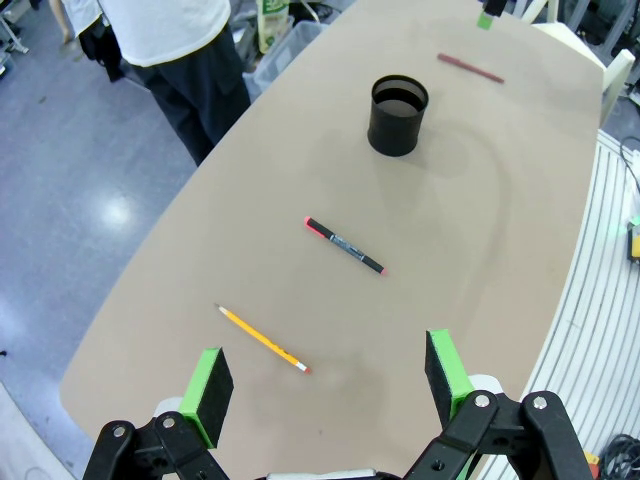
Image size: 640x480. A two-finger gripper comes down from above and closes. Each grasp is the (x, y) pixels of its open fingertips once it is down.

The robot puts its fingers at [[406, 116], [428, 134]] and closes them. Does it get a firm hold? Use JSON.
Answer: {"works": true}

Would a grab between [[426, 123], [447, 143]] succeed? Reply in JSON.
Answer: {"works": false, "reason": "finger_hits_object"}

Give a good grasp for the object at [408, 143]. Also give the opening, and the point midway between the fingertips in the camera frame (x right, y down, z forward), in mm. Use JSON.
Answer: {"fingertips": [[366, 117], [426, 120]], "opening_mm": 89, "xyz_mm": [108, -188, 500]}

